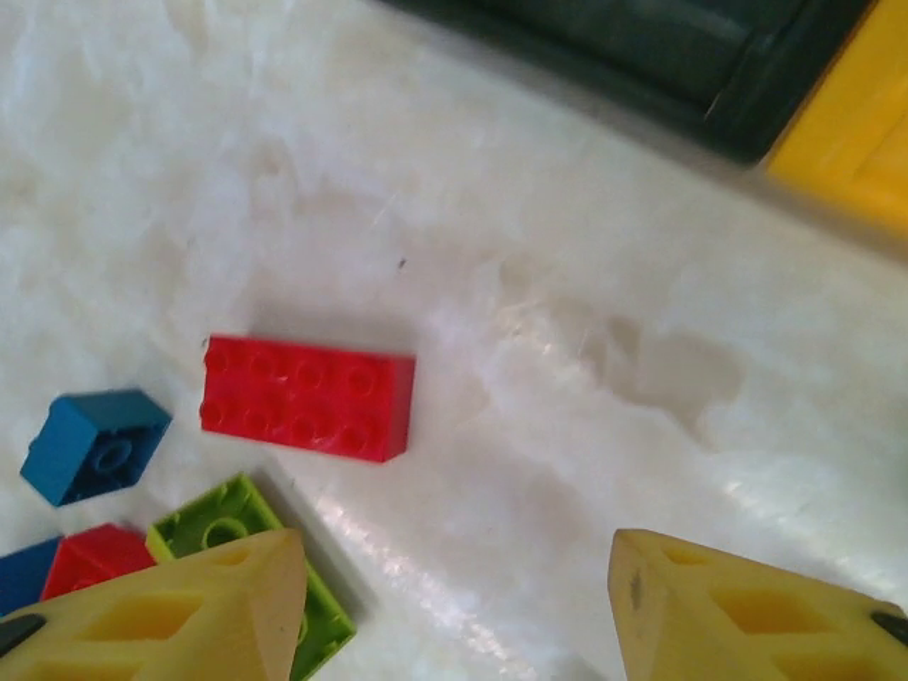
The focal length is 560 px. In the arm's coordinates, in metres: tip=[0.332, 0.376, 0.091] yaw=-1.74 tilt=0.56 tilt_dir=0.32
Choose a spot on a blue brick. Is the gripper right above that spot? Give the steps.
Blue brick: pixel (97, 444)
Spot straight below the gripper: (529, 473)
Error right in the image ≈ -0.136 m
Error up in the image ≈ 0.008 m
Image right, in the arm's axes = (cos(yaw), sin(yaw)) = (cos(-1.74), sin(-1.74)) = (-0.168, -0.986)
Image up, in the arm's axes = (-sin(yaw), cos(yaw)) = (0.986, -0.168)
Move = error right · image right + error up · image up = -0.136 · (-0.168, -0.986) + 0.008 · (0.986, -0.168) = (0.031, 0.133) m
New position = tip + move = (0.332, 0.376) + (0.031, 0.133) = (0.363, 0.509) m
Length of the move = √(0.031² + 0.133²) = 0.137 m
Lined up (within 0.02 m)? 0.137 ≥ 0.02, so no
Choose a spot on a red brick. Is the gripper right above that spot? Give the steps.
Red brick: pixel (308, 397)
Spot straight below the gripper: (529, 473)
Error right in the image ≈ -0.063 m
Error up in the image ≈ 0.024 m
Image right, in the arm's axes = (cos(yaw), sin(yaw)) = (cos(-1.74), sin(-1.74)) = (-0.168, -0.986)
Image up, in the arm's axes = (-sin(yaw), cos(yaw)) = (0.986, -0.168)
Move = error right · image right + error up · image up = -0.063 · (-0.168, -0.986) + 0.024 · (0.986, -0.168) = (0.034, 0.058) m
New position = tip + move = (0.332, 0.376) + (0.034, 0.058) = (0.366, 0.434) m
Length of the move = √(0.034² + 0.058²) = 0.067 m
Lined up (within 0.02 m)? 0.067 ≥ 0.02, so no
